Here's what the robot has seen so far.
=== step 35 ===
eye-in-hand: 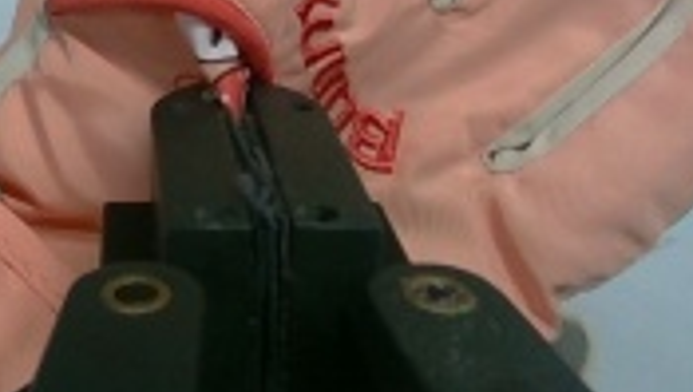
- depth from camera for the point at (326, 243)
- 0.082 metres.
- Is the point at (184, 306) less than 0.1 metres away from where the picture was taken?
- Yes.
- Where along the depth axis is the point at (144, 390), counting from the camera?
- 0.060 metres.
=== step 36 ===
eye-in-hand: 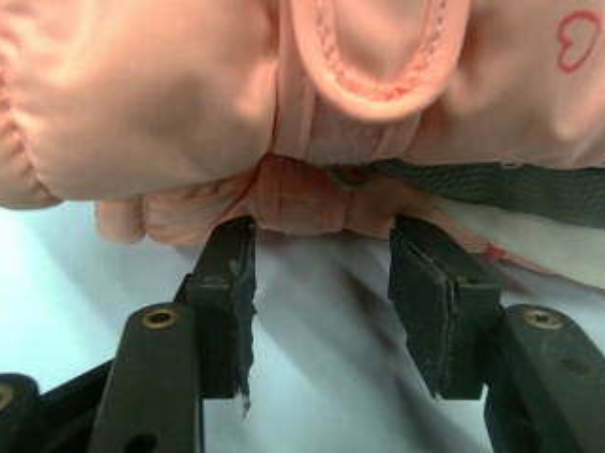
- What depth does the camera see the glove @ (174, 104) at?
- 0.063 metres.
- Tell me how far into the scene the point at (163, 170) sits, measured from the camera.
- 0.078 metres.
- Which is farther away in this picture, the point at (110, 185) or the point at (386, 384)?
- The point at (386, 384).
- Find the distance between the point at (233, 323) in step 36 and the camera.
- 0.070 metres.
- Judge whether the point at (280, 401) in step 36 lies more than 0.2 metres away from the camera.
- No.
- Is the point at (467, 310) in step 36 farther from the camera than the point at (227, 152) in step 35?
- No.
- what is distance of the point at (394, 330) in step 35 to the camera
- 0.070 metres.
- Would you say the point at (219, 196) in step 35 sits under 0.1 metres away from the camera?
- Yes.
